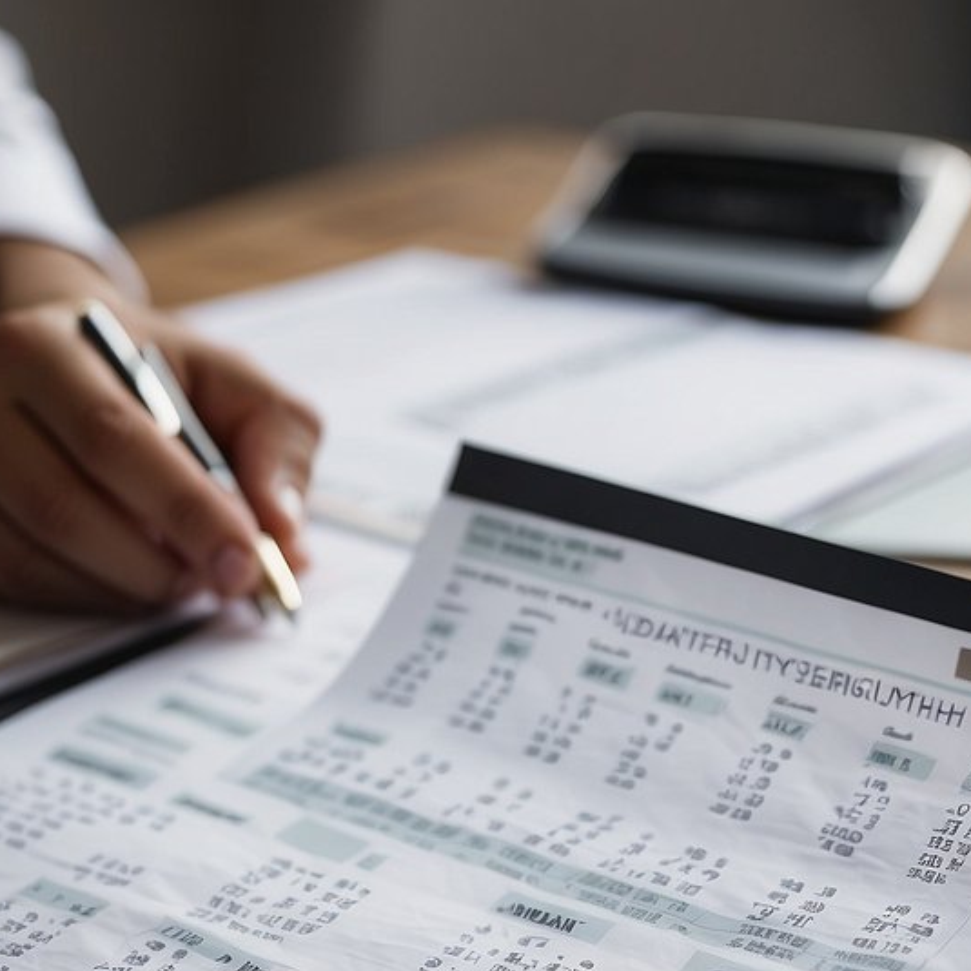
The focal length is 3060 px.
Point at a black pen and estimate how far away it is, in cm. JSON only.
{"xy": [187, 432], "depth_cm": 81.1}
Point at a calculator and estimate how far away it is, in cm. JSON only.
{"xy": [757, 215], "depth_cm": 108.5}
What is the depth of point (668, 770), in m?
0.683
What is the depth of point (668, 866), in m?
0.666
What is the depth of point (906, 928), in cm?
64.4
